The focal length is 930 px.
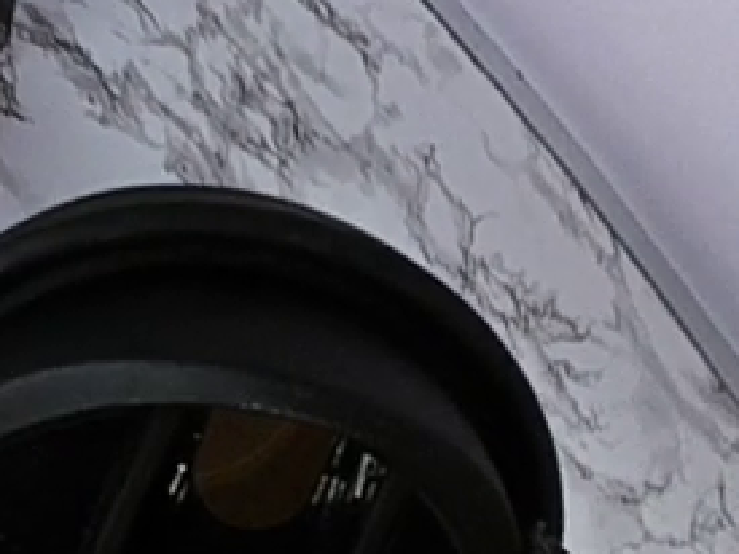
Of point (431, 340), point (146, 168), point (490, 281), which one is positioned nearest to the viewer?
point (431, 340)

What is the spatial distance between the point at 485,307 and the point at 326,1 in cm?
22.4

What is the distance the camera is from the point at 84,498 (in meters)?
0.09

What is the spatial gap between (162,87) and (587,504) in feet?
1.12

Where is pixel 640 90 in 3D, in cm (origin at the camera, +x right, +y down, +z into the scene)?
(17.1, -11.0, 55.5)

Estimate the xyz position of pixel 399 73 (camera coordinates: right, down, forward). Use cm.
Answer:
(2.0, -12.7, 57.9)

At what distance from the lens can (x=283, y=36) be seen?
1.850 feet

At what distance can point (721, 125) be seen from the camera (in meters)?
0.52

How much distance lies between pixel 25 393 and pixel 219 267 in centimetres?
2.5

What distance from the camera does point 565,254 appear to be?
0.57m

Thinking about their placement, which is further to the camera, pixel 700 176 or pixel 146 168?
pixel 700 176

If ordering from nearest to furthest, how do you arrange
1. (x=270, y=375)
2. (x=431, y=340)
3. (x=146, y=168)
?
1. (x=270, y=375)
2. (x=431, y=340)
3. (x=146, y=168)

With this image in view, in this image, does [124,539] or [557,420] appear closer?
[124,539]

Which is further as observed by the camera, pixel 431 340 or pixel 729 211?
pixel 729 211

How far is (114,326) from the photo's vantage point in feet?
0.27

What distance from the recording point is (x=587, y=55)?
0.57 metres

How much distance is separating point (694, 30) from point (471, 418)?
0.46 meters

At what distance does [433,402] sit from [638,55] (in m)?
0.50

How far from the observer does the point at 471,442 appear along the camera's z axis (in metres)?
0.09

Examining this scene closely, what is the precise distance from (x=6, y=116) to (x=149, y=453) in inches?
17.57

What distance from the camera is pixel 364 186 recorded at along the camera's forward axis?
21.16 inches

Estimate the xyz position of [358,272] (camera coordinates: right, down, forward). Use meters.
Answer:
(-0.001, 0.000, 0.096)

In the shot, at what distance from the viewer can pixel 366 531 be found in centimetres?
9.1
